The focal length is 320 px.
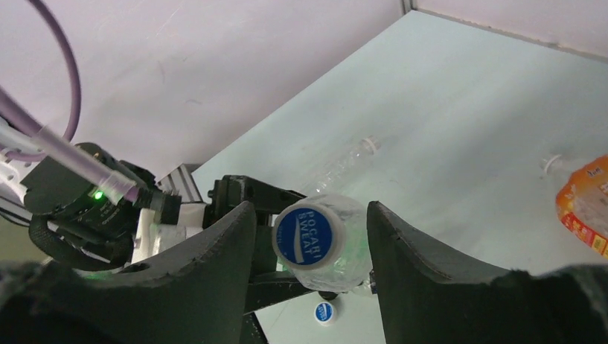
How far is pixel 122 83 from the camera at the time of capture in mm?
641

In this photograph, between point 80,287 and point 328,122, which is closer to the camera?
point 80,287

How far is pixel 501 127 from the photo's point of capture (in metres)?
0.522

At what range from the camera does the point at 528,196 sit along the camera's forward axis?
44.1 centimetres

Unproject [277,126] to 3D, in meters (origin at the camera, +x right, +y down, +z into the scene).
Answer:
(-0.062, -0.105, 0.748)

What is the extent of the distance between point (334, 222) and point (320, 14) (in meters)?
0.736

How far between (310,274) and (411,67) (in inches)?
25.76

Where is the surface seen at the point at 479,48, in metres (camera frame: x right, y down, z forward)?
(0.366, -0.256, 0.651)

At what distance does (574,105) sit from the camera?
0.495 m

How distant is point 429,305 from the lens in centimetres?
6.6

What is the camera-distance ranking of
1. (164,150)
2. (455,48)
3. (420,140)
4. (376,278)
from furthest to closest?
(164,150) > (455,48) > (420,140) > (376,278)

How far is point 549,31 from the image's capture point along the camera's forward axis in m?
0.592

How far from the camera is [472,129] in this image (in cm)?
54.2

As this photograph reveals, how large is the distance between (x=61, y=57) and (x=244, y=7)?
1.151ft

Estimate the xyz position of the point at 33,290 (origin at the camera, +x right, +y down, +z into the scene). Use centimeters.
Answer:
(-3.1, 1.4, 3.8)

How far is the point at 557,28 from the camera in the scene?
573mm

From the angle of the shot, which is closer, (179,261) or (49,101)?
(179,261)

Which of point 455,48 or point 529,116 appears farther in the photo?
point 455,48

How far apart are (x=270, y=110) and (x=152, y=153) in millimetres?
302

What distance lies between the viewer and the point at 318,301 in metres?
0.468

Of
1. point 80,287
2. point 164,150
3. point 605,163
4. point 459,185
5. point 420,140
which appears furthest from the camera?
point 164,150

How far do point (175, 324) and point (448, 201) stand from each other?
484mm

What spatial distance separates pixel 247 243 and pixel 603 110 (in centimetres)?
60.0
